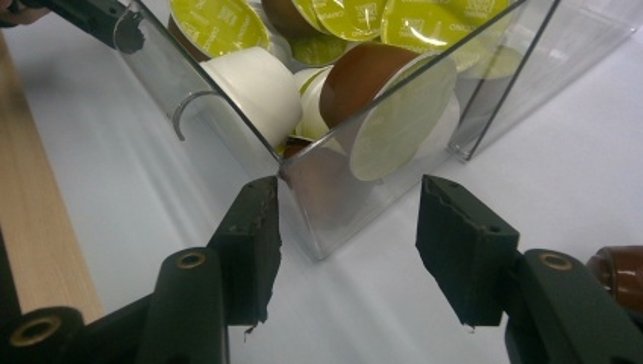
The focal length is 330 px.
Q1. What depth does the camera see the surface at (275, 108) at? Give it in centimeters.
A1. 13.8cm.

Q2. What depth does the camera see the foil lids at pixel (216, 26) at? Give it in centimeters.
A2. 16.9cm.

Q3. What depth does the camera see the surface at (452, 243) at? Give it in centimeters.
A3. 8.2cm.

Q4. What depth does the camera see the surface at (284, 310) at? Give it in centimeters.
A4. 16.0cm.

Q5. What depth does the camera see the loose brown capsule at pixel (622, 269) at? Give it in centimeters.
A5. 12.7cm.

